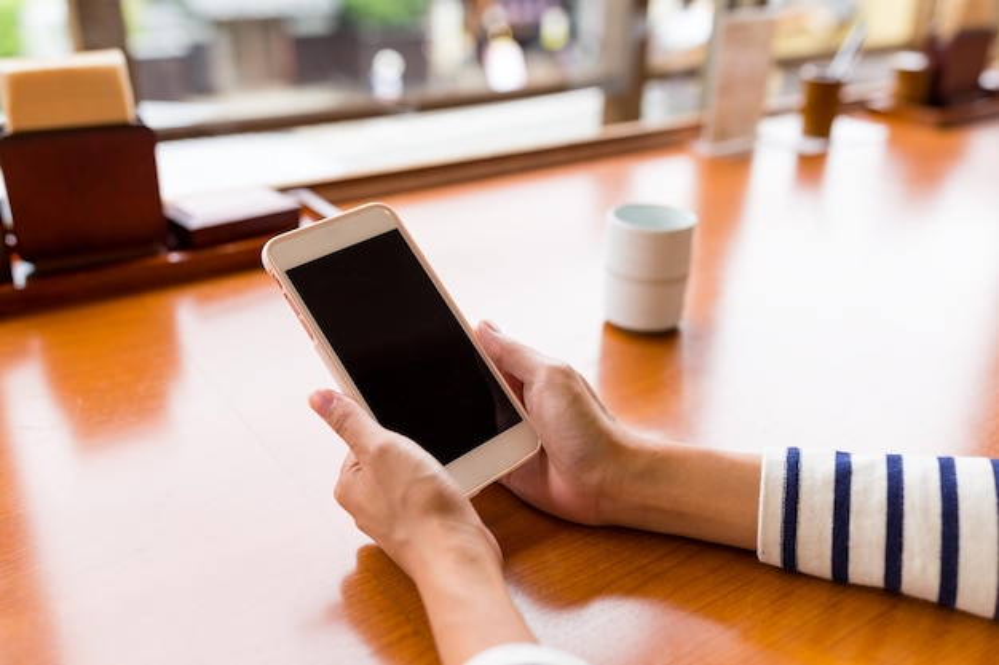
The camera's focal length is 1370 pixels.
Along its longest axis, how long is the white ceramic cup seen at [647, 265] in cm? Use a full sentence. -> From one end to the other, the white ceramic cup seen at [647, 265] is roughly 8.2 cm.
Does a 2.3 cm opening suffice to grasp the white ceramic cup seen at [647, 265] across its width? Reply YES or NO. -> NO.
